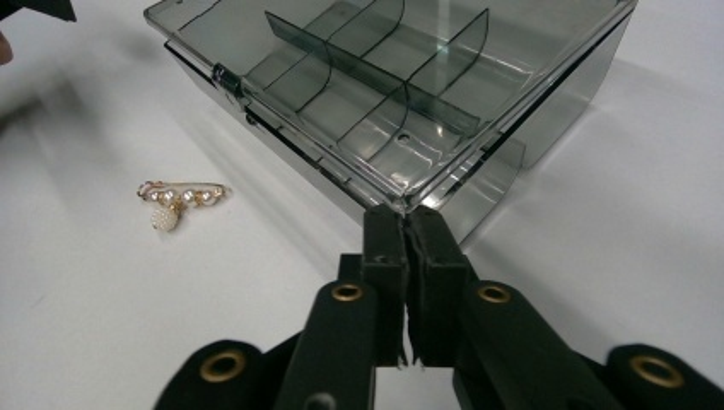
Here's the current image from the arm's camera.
- Distance from camera: which is greater, point (173, 87) or point (46, 70)?
= point (46, 70)
- If you stretched a string from point (659, 93) straight to point (178, 135), how long would it be, in cm?
= 25.4
- Camera-to-point (518, 212) range, in cm?
= 15.0
- What distance separates point (659, 93) from the camera, in cm?
= 16.2
- Which one is less deep in the scene, point (178, 135) or point (461, 127)?
= point (461, 127)
- what depth is point (123, 352) at
(Unit: cm)
= 16.3
